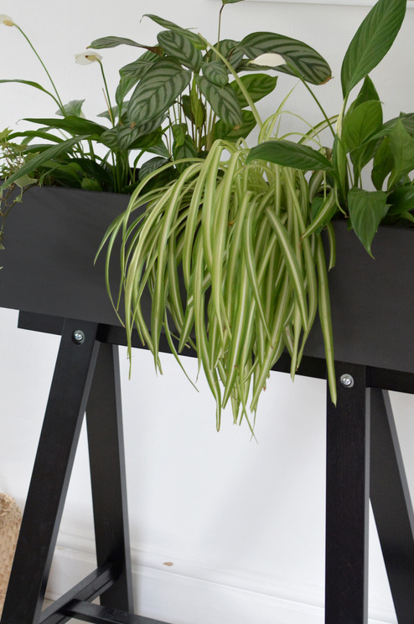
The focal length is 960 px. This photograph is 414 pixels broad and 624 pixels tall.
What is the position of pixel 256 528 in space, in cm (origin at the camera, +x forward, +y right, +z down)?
(175, 9, 39)

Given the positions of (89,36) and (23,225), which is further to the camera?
(89,36)

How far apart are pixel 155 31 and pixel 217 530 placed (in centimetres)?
91

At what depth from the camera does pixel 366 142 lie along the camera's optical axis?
3.80 ft

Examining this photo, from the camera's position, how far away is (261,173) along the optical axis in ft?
4.15

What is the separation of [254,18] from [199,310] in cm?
60

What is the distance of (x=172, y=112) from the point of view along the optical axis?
5.23ft

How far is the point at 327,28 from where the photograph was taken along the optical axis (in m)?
1.48

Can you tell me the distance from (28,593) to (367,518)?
562mm

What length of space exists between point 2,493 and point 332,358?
3.13 ft

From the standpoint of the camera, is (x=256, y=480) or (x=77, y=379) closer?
(x=77, y=379)

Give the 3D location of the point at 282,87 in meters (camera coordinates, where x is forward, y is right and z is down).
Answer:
(1.54, 0.12, -0.36)

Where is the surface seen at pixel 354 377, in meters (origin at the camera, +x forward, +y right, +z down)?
(1.27, 0.19, 0.09)

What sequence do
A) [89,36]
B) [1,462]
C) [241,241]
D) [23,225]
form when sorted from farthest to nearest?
1. [1,462]
2. [89,36]
3. [23,225]
4. [241,241]

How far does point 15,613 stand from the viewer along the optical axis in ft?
4.98

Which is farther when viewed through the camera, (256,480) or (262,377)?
(256,480)

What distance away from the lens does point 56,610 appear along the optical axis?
5.37 ft

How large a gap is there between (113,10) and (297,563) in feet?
3.37

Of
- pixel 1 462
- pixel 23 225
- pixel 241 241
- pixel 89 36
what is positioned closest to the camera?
pixel 241 241

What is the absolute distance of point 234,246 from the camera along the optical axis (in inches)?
44.4

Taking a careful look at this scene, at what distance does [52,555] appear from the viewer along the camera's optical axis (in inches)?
59.7

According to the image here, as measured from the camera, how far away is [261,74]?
132 centimetres

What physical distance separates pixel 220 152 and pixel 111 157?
391 mm
